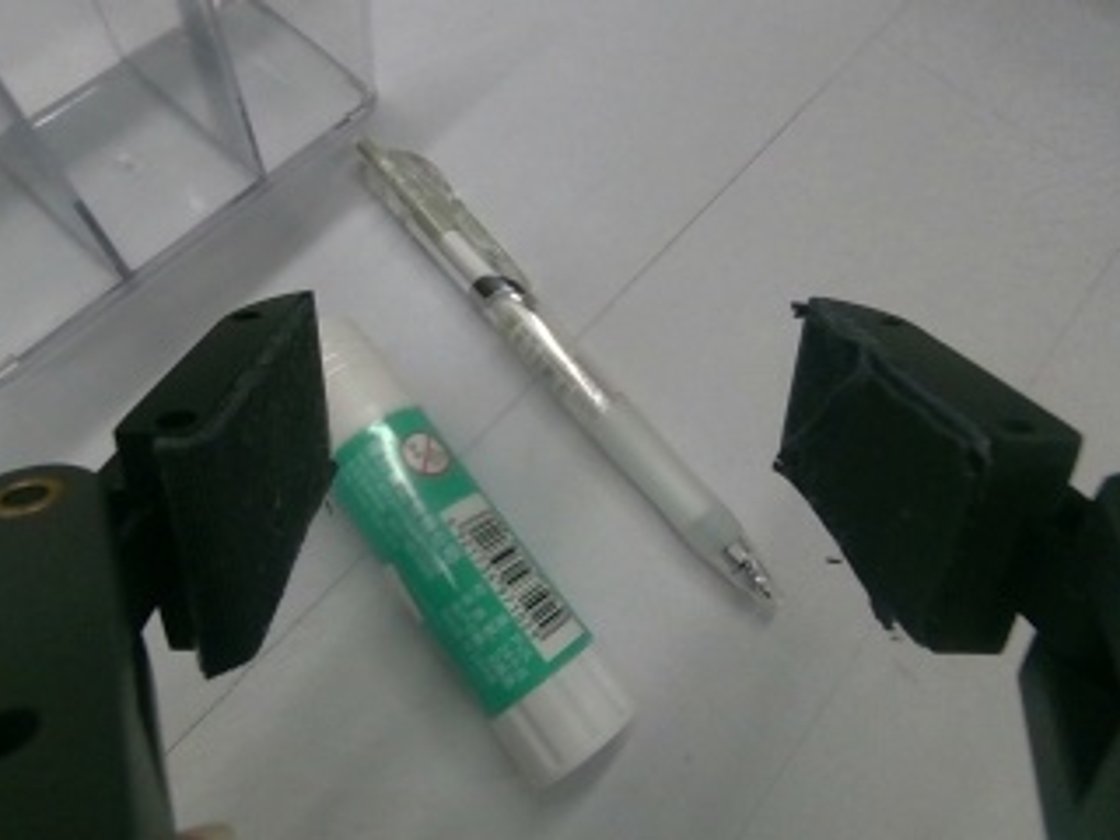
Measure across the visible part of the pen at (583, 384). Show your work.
True size: about 14.4 cm
Endpoints: (372, 145), (771, 596)
Apparent size = sqrt((771 - 372)^2 + (596 - 145)^2) = 602 px
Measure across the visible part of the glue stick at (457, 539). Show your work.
True size: about 2.2 cm
Endpoints: (399, 579), (498, 512)
Apparent size = sqrt((498 - 399)^2 + (579 - 512)^2) = 120 px
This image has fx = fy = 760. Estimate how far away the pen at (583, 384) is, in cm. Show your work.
Depth = focal length * true size / apparent size = 760 * 14.4 / 602 = 18.2 cm
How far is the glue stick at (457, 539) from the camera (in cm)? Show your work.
Depth = focal length * true size / apparent size = 760 * 2.2 / 120 = 13.9 cm
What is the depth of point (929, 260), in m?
0.203
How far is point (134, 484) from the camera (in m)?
0.079
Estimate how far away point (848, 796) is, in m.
0.150
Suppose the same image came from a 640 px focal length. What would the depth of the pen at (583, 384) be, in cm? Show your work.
Depth = focal length * true size / apparent size = 640 * 14.4 / 602 = 15.3 cm
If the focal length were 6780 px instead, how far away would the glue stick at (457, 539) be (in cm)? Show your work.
Depth = focal length * true size / apparent size = 6780 * 2.2 / 120 = 124.3 cm
